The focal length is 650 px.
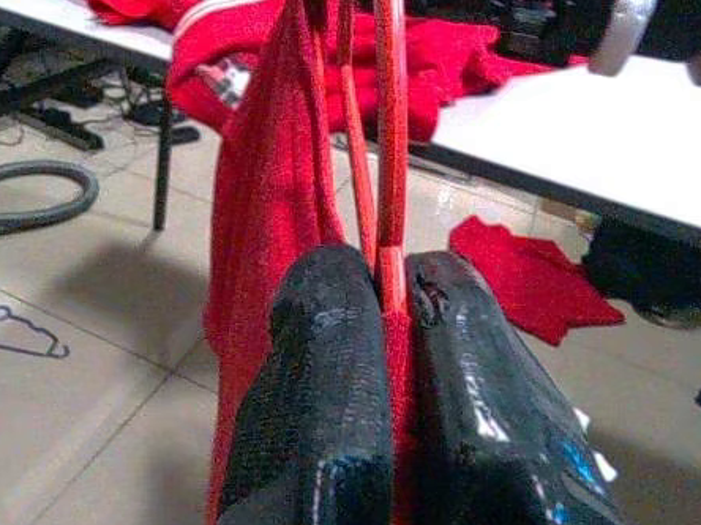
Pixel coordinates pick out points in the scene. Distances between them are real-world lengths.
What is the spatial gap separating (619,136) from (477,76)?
0.483 ft

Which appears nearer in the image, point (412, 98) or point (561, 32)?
point (561, 32)

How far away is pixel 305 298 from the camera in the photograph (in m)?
0.075

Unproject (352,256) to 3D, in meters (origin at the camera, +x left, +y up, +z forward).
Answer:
(0.000, 0.001, 0.084)

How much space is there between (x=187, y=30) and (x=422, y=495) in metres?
0.503

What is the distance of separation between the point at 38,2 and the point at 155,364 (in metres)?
0.696

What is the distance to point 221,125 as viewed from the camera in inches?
19.67

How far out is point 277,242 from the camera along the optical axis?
0.159 m

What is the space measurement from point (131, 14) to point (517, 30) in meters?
0.499

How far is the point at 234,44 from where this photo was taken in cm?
50.2

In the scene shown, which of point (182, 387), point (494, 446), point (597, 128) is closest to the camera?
point (494, 446)

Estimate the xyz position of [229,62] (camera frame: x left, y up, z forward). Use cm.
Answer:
(9.6, 15.9, 49.4)

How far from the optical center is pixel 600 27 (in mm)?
211

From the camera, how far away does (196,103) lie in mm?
494

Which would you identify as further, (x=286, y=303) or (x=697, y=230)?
(x=697, y=230)

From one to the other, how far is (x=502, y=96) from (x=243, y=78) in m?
0.285

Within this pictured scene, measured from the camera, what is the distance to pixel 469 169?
53.6 cm

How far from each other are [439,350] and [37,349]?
1.204 meters

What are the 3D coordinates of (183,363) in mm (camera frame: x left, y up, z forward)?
(305, -183, 1166)

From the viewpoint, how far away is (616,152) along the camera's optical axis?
58.1 centimetres

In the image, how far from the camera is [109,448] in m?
1.005

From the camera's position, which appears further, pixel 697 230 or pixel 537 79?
pixel 537 79

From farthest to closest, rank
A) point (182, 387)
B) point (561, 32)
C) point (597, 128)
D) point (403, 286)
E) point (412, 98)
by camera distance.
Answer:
1. point (182, 387)
2. point (597, 128)
3. point (412, 98)
4. point (561, 32)
5. point (403, 286)
